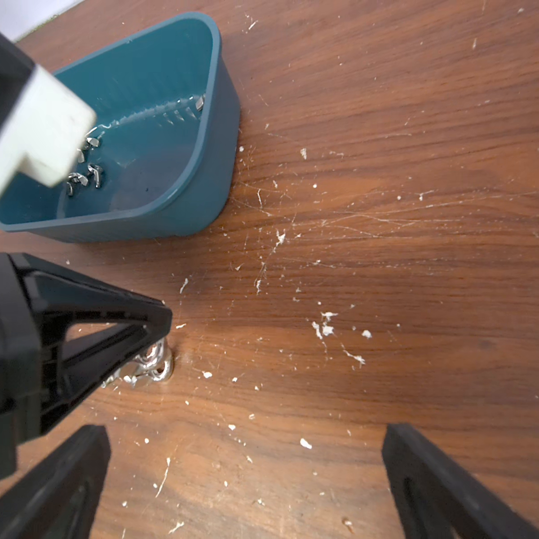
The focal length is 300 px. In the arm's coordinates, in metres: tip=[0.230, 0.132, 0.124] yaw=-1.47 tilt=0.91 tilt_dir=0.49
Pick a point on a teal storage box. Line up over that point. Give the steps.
Teal storage box: at (154, 85)
Where the gripper would land: (311, 420)
Gap right in the picture ≈ -0.122 m
Gap up in the picture ≈ 0.281 m
Picture right, in the arm's axes = (cos(yaw), sin(yaw)) = (cos(-1.47), sin(-1.47)) = (0.101, -0.995)
Picture up, in the arm's axes = (-sin(yaw), cos(yaw)) = (0.995, 0.101)
Move = gap right × picture right + gap up × picture up = -0.122 × (0.101, -0.995) + 0.281 × (0.995, 0.101) = (0.267, 0.150) m
New position = tip + move = (0.230, 0.132) + (0.267, 0.150) = (0.497, 0.282) m
Length of the move = √(0.267² + 0.150²) = 0.306 m
Lined up already (within 0.02 m)? 0.306 ≥ 0.02, so no
